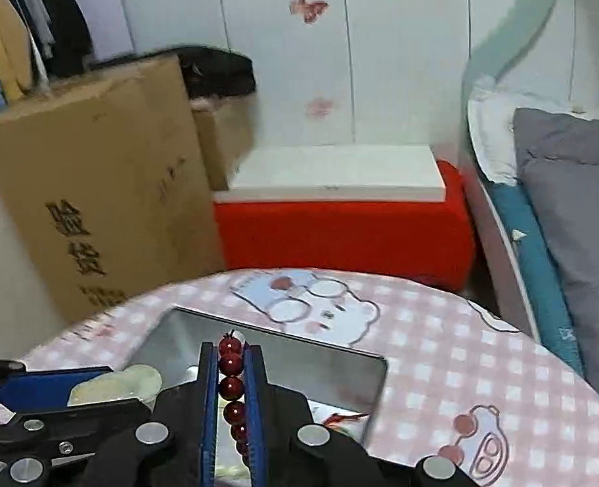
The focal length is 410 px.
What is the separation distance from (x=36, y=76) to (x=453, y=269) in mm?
1369

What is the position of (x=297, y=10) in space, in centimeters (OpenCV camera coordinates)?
(2.1, -73.2, 113.4)

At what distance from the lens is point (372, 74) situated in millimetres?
1230

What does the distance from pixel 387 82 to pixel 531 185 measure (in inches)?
22.78

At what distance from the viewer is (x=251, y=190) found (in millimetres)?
1188

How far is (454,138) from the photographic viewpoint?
51.67 inches

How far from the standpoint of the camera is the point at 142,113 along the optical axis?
2.467ft

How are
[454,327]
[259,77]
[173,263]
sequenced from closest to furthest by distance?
[454,327]
[173,263]
[259,77]

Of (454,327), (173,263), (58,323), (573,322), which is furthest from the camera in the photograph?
(58,323)

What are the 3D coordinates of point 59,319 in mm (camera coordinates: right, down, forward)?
(-727, 234, 1072)

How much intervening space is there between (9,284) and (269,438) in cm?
110.6

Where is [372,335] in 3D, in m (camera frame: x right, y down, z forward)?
(0.057, 0.069, 0.302)

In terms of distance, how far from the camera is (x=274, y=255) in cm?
124.3

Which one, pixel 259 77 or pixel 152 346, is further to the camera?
pixel 259 77

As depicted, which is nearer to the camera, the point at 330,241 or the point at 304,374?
the point at 304,374

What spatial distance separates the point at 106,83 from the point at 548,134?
3.586 ft

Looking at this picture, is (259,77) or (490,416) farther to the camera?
(259,77)

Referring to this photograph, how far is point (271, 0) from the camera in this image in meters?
1.123

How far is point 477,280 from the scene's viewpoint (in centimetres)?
126.0

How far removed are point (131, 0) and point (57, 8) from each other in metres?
0.266

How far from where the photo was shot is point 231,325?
0.786 feet

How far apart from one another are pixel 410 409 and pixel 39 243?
3.264 feet

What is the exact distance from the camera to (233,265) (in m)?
1.284
